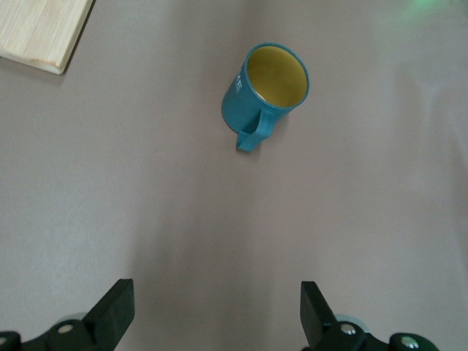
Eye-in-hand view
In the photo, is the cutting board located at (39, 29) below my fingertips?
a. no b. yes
a.
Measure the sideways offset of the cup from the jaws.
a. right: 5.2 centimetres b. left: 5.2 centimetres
a.
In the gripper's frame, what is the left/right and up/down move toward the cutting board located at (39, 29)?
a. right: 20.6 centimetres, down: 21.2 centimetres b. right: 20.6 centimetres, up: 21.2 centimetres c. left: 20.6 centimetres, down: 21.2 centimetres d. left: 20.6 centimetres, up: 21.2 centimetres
d.
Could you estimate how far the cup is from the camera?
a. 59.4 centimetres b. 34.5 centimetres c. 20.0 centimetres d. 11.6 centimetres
b.
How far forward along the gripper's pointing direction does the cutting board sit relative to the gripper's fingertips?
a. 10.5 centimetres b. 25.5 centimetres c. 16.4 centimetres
c.
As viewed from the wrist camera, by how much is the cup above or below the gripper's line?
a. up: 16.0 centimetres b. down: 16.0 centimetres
a.
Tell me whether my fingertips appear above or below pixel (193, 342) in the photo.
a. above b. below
a.
